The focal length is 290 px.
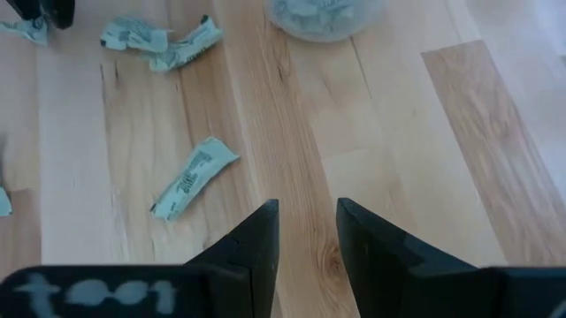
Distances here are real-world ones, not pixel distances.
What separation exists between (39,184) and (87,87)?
70mm

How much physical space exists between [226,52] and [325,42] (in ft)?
0.229

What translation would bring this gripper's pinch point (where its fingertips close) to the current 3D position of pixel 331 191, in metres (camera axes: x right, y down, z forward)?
(0.018, -0.001, 0.064)

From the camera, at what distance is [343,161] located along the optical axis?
17.8cm

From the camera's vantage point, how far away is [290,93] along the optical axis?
0.191 meters

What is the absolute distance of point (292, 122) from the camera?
18.6 cm

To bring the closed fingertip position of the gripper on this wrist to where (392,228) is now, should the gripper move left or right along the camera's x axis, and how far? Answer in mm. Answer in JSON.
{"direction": "right", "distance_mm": 19}

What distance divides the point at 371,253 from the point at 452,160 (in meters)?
0.133

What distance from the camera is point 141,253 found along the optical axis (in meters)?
0.167

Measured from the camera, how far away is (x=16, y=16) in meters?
0.211

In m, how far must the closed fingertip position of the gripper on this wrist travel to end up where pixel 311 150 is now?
0.076

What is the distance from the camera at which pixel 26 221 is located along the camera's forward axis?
173 mm

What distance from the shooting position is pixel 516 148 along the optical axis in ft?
0.584

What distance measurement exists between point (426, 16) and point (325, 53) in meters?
0.080

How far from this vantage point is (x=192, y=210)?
0.172m

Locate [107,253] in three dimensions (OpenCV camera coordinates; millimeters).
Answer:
(-105, 54, 167)

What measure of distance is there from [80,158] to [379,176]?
0.624 feet

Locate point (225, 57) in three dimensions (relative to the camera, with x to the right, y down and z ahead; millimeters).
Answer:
(-41, -72, 199)

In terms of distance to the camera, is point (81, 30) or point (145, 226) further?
point (81, 30)

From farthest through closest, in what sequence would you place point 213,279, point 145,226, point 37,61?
point 37,61, point 145,226, point 213,279

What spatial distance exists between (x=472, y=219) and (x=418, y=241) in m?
0.125

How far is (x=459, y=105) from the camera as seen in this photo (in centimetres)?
18.6

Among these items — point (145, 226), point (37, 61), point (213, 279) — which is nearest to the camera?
point (213, 279)

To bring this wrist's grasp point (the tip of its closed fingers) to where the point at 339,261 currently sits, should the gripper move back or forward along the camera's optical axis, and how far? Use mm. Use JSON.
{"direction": "forward", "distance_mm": 54}

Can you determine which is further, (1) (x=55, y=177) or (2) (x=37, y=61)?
(2) (x=37, y=61)

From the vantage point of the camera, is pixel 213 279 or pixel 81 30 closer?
pixel 213 279

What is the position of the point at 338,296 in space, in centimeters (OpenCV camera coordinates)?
(3.0, 7.5, 15.9)
